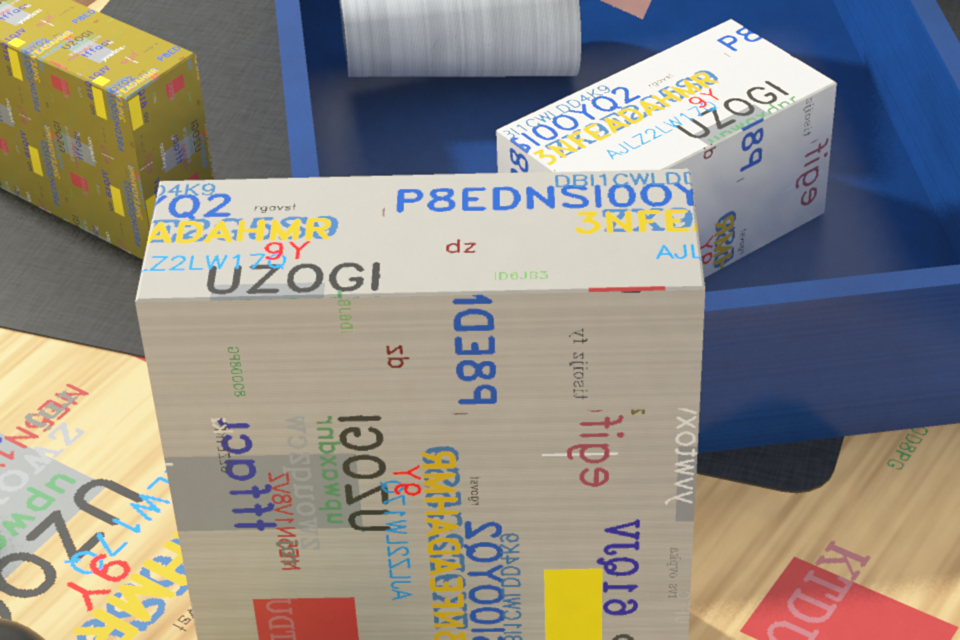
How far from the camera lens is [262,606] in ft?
2.27

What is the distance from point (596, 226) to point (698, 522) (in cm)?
21.8

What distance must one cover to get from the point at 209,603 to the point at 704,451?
23.5cm

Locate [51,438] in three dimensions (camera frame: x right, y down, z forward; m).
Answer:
(-0.177, 0.049, 0.858)

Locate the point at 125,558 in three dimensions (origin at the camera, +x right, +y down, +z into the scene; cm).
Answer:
(-13.8, 9.3, 80.5)

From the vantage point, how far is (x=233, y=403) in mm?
633

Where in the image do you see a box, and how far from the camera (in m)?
(430, 402), 0.632 m

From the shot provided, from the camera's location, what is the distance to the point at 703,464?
83.1cm

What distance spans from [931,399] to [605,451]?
23.6 cm

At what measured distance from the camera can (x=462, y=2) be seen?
0.99 meters

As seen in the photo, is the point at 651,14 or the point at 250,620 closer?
the point at 250,620

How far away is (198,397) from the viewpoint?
631 millimetres

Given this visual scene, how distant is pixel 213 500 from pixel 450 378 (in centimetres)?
9.2

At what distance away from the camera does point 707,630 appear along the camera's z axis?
2.517 ft

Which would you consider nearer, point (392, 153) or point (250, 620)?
point (250, 620)

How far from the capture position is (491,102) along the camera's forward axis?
1.02 meters

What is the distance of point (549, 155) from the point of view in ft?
2.84

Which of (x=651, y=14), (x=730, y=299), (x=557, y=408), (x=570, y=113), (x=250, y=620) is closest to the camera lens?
(x=557, y=408)
